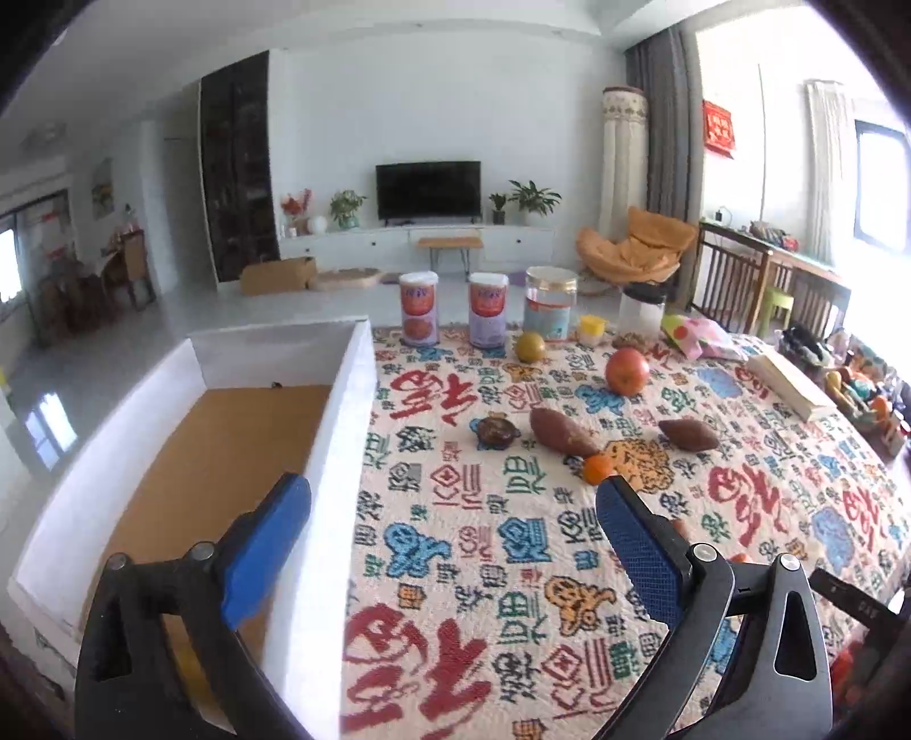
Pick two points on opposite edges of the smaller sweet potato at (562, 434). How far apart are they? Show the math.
True size ≈ 3.8 cm
Opposite edges: (553, 449), (572, 420)
Size in the image = √((572 − 553)² + (449 − 420)²) = 35 px
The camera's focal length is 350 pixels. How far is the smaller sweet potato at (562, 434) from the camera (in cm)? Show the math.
Depth = focal length × true size ÷ size in the image = 350 × 3.8 ÷ 35 = 38.0 cm
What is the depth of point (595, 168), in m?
2.513
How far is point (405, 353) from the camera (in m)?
0.603
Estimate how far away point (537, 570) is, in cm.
26.6
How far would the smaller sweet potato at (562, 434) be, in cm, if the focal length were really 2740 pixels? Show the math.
Depth = focal length × true size ÷ size in the image = 2740 × 3.8 ÷ 35 = 297.5 cm
